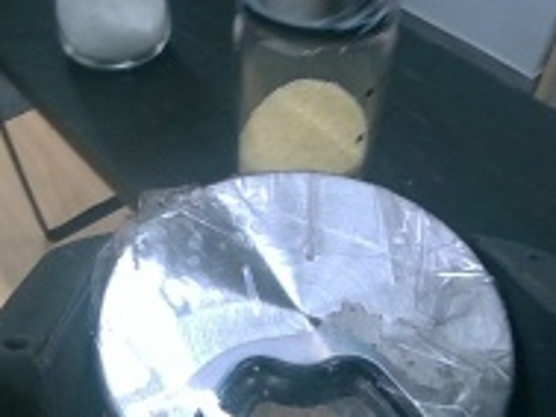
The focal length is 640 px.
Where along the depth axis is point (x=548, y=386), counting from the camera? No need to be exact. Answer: 81mm.
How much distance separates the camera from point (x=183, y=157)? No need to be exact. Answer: 335mm.
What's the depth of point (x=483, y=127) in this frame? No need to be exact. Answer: 365mm.
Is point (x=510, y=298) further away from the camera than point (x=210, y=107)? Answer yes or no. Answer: No.
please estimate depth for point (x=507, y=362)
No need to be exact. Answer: 80mm.
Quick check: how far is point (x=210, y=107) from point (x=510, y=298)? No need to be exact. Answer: 295mm.
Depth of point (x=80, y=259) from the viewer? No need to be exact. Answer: 89mm.
